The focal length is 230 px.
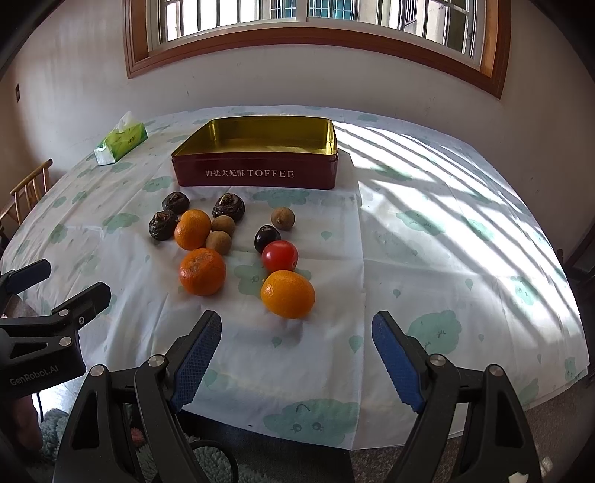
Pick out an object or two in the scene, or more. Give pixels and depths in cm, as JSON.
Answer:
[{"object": "dark plum-like fruit", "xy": [267, 238], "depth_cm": 21.1}]

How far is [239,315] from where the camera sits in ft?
0.586

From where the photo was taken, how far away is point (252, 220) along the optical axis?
25.3 cm

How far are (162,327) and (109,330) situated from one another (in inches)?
2.66

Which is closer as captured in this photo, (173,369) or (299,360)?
(173,369)

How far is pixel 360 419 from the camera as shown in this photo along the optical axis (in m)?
0.126

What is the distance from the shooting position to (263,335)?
168 mm

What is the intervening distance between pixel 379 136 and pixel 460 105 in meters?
0.494

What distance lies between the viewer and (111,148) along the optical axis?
37.1cm

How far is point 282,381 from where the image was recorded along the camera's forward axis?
146mm

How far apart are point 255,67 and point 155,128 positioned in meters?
0.401

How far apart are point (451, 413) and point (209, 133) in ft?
1.612

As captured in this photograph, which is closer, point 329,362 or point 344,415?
point 344,415

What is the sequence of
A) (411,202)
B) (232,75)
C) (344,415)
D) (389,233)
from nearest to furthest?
(344,415)
(389,233)
(411,202)
(232,75)

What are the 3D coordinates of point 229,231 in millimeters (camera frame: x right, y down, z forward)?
(-68, -21, 226)

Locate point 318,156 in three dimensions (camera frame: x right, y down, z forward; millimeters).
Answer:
(27, -117, 263)

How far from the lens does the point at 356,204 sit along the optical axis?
0.276 m

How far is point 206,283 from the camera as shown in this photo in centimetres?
17.3
